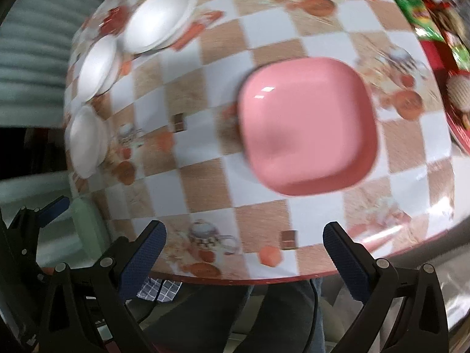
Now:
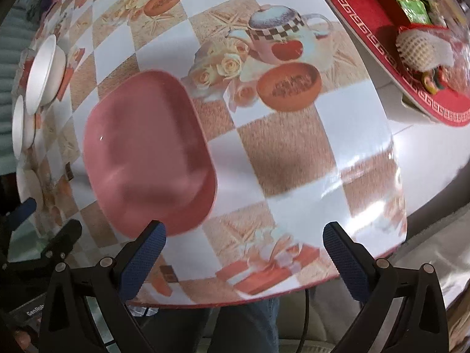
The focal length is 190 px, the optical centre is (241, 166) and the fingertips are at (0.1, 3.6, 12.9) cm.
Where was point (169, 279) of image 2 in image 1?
[285, 246]
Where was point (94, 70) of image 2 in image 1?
[242, 34]
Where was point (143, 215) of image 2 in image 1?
[295, 175]
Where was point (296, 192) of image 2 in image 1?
[405, 173]
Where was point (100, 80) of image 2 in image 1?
[254, 46]
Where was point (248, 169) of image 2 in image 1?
[383, 151]
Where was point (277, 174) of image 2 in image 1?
[398, 158]
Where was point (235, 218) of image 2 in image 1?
[368, 186]
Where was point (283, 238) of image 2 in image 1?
[394, 205]
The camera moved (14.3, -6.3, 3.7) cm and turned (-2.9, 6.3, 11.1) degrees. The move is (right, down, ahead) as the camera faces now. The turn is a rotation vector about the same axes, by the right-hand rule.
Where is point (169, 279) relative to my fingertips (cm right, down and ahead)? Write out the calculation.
In image 1: (285, 246)
Lens distortion: too large to triangulate
Depth by eye ≈ 20.5 cm
Right of the camera ≈ -9.6 cm
Down from the camera ≈ 15.1 cm
From the fingertips = (right, down, depth) - fingertips = (-9.6, 15.1, 20.5) - (0.1, 3.6, 12.9) = (-9.7, 11.5, 7.6) cm
Between the fingers? no
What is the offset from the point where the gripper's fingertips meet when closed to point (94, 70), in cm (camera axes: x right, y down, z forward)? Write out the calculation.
In image 1: (242, 34)
Lens distortion: too large to triangulate
Depth by eye ≈ 17.6 cm
Right of the camera ≈ -20.4 cm
Down from the camera ≈ -13.3 cm
From the fingertips = (right, down, depth) - fingertips = (-20.4, -13.3, 17.6) - (0.1, 3.6, 12.9) = (-20.5, -16.9, 4.7) cm
Between the fingers? no
